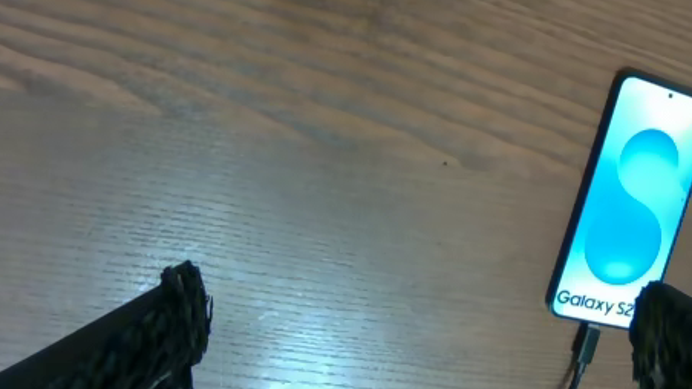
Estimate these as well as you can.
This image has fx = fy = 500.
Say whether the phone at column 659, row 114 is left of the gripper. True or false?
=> False
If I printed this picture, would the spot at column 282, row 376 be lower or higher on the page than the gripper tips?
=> Lower
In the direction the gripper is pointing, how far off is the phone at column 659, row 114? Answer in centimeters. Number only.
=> 21.4
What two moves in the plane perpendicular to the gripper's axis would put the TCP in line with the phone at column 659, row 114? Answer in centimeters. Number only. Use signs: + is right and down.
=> 15.0, 5.1
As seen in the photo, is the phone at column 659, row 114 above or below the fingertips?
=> Above
